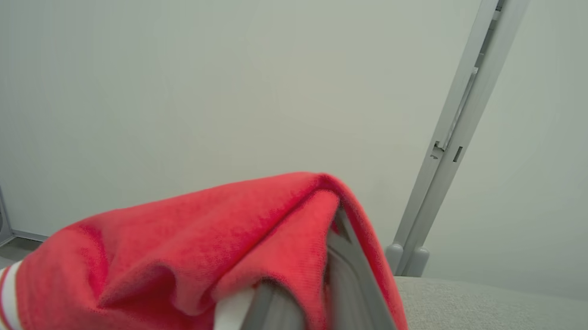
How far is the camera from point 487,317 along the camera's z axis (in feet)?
1.155

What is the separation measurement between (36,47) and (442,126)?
32.29 inches

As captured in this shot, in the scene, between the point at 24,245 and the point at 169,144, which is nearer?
the point at 169,144

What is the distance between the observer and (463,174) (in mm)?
618

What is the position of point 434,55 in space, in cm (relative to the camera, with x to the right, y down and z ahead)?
(26.5, -20.8, 54.1)

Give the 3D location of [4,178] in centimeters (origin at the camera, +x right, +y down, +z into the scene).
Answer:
(-67.7, 3.0, 68.1)

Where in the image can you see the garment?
[195, 269]

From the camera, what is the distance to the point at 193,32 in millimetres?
549

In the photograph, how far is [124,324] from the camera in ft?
0.338

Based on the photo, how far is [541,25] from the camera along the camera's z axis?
500 millimetres

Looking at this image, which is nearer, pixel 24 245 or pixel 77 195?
pixel 77 195

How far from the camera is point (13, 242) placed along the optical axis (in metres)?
0.754

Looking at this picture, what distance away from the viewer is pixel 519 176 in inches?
23.98

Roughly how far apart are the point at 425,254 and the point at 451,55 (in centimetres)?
45.4

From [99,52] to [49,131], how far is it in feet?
0.720

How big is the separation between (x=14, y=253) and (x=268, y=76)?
80.0 cm

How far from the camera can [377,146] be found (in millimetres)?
612

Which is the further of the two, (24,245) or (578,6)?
(24,245)
